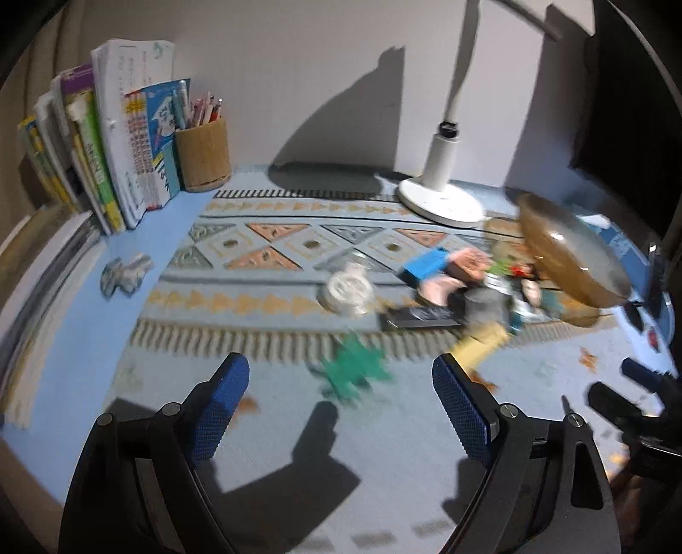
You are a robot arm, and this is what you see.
1. I want the one farther from the camera, the spot at (128, 279) or the spot at (170, 130). Use a full sentence.
For the spot at (128, 279) versus the spot at (170, 130), the deeper object is the spot at (170, 130).
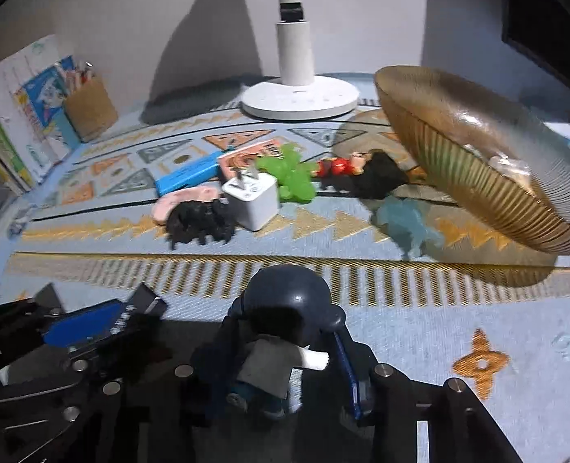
2. I want the one farther from the camera, the spot at (270, 135) or the spot at (176, 331). Use a full sentence.
For the spot at (270, 135) versus the spot at (176, 331), the deeper object is the spot at (270, 135).
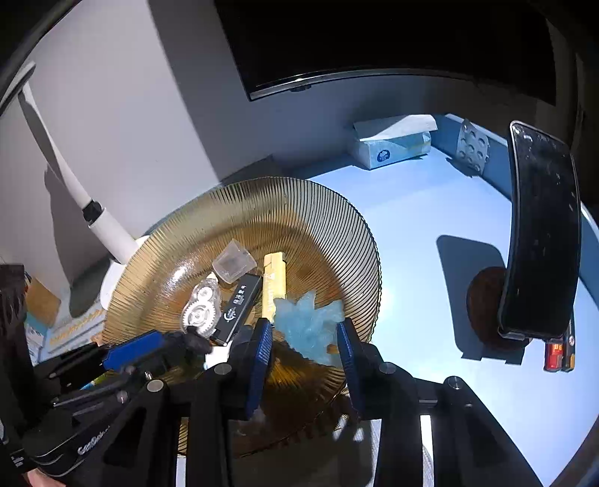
3. I want the one farther from the camera, the spot at (441, 311) or the spot at (178, 273). Use a full sentence.
For the spot at (441, 311) versus the spot at (178, 273), the deeper object is the spot at (178, 273).
